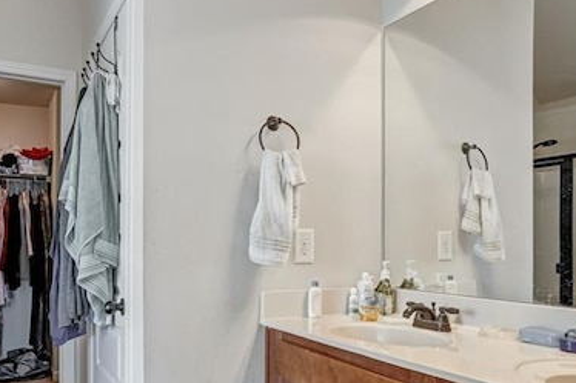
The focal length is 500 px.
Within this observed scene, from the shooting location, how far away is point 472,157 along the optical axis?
1927 mm

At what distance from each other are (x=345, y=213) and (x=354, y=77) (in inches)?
21.9

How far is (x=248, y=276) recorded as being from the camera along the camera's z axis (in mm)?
1806

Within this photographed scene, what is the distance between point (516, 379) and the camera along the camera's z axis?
1.04m

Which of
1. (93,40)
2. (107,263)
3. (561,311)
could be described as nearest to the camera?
(561,311)

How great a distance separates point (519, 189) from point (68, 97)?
7.70 feet

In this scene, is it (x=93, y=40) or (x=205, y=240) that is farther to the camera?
(x=93, y=40)

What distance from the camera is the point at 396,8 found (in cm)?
219

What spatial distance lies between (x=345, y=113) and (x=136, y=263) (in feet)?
3.36

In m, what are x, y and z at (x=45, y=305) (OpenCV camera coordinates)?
(-2.26, 1.06, 4.47)

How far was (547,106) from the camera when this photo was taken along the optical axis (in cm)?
171

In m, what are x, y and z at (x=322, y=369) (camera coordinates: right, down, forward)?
(0.11, 0.55, 1.51)

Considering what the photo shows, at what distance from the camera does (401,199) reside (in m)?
2.12

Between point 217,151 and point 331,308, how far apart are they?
2.46 ft

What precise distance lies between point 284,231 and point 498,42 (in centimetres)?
102

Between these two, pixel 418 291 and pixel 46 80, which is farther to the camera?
pixel 46 80

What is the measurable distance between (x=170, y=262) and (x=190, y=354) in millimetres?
327

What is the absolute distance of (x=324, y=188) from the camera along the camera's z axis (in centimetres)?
201

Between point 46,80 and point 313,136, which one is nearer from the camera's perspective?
point 313,136

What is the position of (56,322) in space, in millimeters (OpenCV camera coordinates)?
(-980, 552, 2028)

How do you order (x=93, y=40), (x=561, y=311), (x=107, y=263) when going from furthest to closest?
(x=93, y=40) > (x=107, y=263) > (x=561, y=311)

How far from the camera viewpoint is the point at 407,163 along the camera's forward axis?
6.94ft

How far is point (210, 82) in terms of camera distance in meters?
1.81
